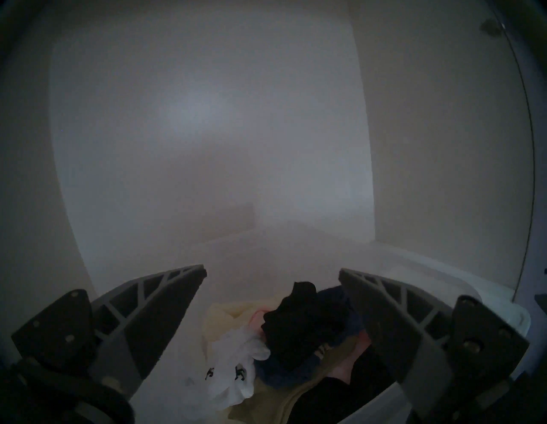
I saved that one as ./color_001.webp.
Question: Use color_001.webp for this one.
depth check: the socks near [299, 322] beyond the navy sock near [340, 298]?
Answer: no

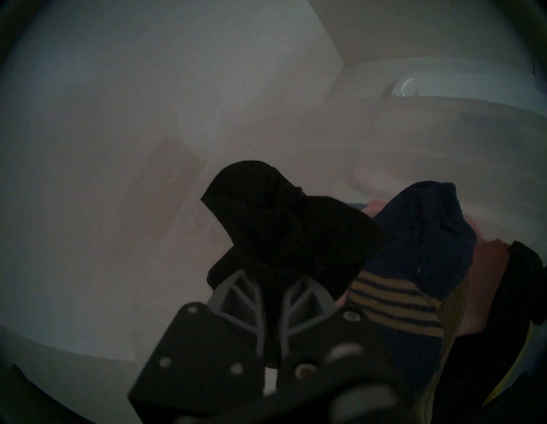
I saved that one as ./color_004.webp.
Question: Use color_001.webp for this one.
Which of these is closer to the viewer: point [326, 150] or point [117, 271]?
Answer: point [117, 271]

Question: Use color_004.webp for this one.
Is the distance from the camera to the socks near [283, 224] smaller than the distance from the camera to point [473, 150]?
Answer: yes

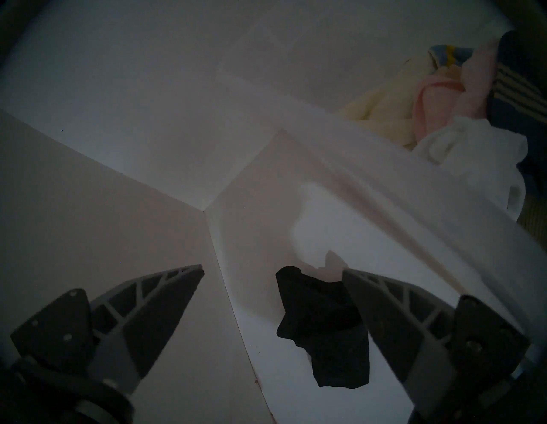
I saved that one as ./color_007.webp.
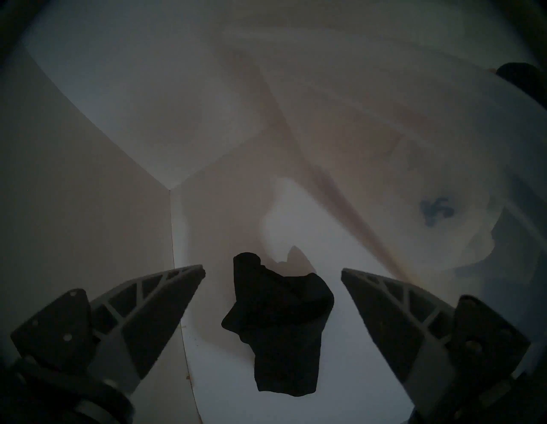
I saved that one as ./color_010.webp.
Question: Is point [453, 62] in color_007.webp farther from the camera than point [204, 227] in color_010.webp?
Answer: no

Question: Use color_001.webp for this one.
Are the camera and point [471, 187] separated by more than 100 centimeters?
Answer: no

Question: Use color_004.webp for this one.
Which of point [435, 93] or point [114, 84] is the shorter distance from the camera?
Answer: point [114, 84]

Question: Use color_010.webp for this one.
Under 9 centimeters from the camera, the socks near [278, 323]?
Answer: no

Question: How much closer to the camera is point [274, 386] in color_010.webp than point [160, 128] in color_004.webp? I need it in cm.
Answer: 13.6 centimeters

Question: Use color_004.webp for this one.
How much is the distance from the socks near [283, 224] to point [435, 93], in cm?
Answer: 44.2 centimeters

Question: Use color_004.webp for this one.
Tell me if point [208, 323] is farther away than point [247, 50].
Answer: no

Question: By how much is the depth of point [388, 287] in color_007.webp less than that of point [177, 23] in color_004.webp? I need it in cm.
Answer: 20.5 centimeters

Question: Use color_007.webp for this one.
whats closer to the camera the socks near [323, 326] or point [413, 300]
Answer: point [413, 300]

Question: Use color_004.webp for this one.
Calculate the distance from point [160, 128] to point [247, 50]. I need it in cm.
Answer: 23.4 centimeters

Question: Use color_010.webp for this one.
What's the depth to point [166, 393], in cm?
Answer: 19.9 centimeters

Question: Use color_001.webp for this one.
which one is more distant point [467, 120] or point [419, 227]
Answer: point [419, 227]

